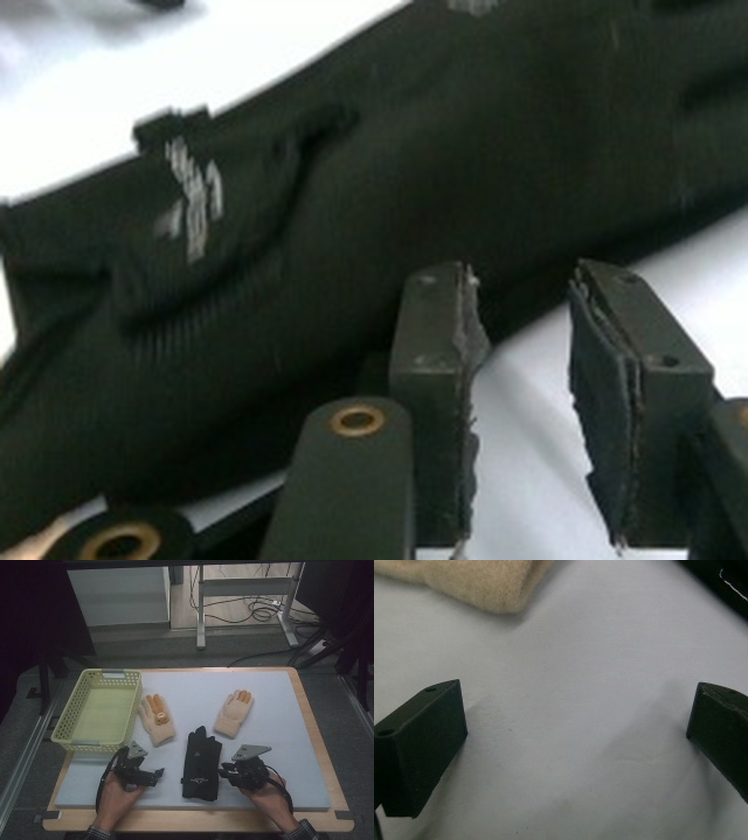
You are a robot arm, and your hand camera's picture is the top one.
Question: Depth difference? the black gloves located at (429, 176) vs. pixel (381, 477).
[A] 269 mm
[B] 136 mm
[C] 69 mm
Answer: [C]

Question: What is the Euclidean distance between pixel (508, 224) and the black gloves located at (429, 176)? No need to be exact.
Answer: 19 mm

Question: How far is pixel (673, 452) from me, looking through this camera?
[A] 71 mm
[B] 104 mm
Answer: [A]

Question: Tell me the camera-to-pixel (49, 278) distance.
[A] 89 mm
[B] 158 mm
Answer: [B]

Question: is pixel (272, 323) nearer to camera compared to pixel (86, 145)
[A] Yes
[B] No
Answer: [A]

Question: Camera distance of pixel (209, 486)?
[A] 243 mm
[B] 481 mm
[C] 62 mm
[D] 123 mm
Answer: [D]

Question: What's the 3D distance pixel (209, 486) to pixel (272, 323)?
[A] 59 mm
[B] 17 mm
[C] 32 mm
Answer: [C]

